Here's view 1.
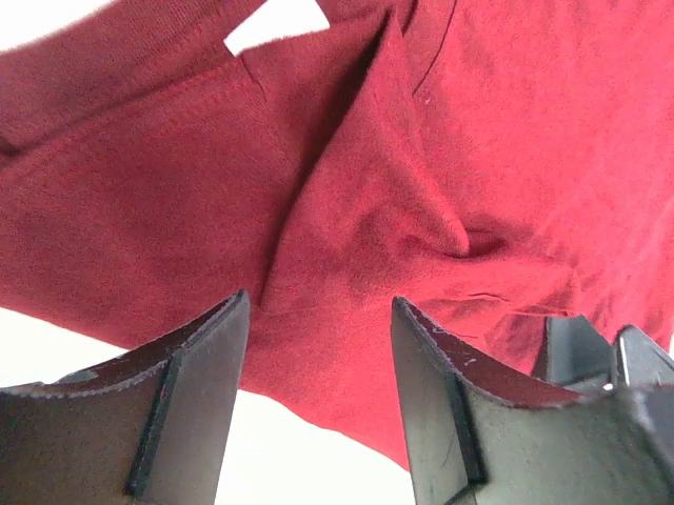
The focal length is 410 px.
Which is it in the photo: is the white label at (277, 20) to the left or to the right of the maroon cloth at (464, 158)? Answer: left
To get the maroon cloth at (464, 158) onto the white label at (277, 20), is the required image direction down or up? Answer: up
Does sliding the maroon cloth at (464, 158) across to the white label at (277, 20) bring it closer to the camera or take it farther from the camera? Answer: closer
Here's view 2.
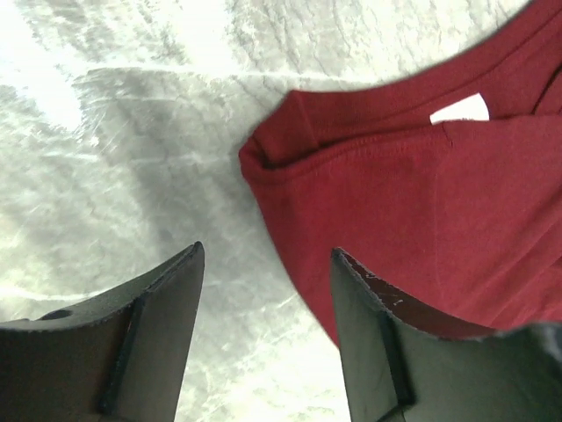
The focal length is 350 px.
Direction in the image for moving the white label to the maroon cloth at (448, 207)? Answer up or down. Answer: down
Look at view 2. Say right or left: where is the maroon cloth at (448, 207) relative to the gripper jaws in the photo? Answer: right
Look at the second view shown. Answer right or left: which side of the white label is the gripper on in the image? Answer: left
